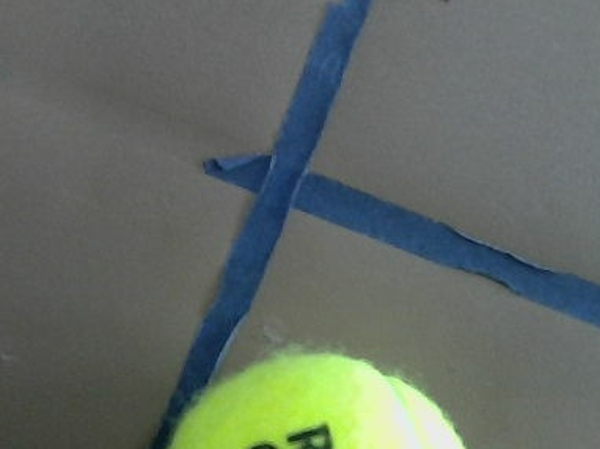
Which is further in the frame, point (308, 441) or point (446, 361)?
point (446, 361)

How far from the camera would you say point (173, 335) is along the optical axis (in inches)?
7.06

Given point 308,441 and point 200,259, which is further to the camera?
point 200,259

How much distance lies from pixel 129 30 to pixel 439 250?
0.094 meters

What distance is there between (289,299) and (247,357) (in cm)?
1.8

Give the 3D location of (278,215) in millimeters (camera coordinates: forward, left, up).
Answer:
(180, 5, 2)

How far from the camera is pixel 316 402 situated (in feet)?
0.442

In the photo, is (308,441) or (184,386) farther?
(184,386)

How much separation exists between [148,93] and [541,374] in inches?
4.80

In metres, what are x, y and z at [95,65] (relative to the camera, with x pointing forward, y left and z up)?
(0.172, 0.050, 0.039)

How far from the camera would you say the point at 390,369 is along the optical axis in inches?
7.32

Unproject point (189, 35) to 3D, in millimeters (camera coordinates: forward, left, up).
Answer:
(174, 27, 46)

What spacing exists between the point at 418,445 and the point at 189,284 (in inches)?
2.79

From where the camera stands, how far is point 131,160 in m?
0.175

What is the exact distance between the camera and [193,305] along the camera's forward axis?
0.179m

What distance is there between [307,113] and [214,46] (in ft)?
0.092

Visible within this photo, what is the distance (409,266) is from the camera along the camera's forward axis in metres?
0.185

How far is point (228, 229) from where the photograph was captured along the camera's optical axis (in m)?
0.179

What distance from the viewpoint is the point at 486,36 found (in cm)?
18.3

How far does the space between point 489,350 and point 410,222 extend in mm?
39

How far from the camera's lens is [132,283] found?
177mm
